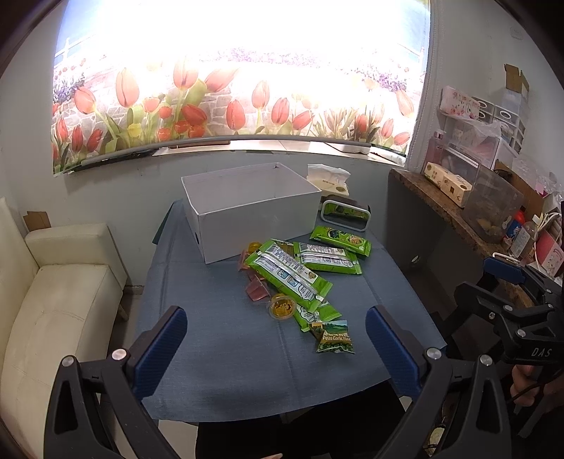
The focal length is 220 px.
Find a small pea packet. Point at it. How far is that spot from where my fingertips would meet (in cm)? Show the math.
Where the fingertips would meet: pixel (277, 300), depth ~ 13.1 cm
Small pea packet: pixel (353, 243), depth ~ 50.6 cm
Forward = object depth - fingertip depth = 50.6 - 13.1 = 37.5 cm
Right of the fingertips ~ 18.3 cm
Down from the fingertips ~ -3.7 cm
Straight-line distance = sqrt(forward**2 + right**2 + down**2) = sqrt(37.5**2 + 18.3**2 + (-3.7)**2) = 41.9 cm
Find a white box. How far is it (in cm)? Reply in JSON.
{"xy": [239, 206], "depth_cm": 39.9}
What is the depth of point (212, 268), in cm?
43.1
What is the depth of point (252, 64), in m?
0.48
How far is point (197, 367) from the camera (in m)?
0.27
